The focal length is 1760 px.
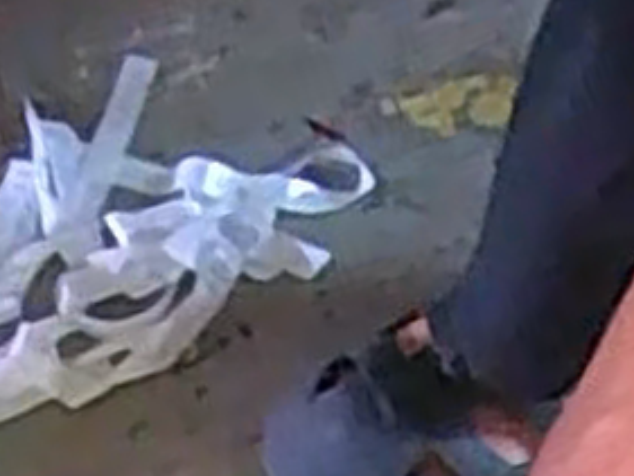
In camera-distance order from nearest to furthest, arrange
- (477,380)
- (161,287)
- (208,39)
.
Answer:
(477,380)
(161,287)
(208,39)

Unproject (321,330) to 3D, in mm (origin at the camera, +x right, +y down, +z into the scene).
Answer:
(2, 44, 843)

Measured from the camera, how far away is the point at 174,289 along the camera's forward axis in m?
0.840

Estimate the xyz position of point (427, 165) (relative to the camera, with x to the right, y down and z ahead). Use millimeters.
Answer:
(55, -36, 885)

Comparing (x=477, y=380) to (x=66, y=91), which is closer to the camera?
(x=477, y=380)

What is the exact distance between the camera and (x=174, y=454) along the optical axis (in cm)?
80.8

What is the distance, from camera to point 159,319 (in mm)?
834

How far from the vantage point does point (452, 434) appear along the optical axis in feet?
2.354

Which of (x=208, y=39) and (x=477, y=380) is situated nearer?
(x=477, y=380)

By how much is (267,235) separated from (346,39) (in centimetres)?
13.6

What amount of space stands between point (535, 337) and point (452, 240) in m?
0.200

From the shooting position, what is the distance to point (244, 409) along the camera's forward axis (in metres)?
0.822

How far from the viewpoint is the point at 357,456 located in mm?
710

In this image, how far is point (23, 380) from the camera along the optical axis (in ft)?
2.657

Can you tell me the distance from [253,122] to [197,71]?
0.149 ft

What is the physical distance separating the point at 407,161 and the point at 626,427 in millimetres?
659

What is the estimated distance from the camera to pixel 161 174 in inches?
34.88

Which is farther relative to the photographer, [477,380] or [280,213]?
[280,213]

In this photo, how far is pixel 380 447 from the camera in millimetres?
712

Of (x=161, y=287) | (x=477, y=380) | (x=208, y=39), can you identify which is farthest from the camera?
(x=208, y=39)

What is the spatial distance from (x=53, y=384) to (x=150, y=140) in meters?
0.155

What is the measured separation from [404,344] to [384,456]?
6.1 centimetres

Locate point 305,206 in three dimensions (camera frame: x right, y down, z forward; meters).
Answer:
(-0.006, -0.015, 0.864)
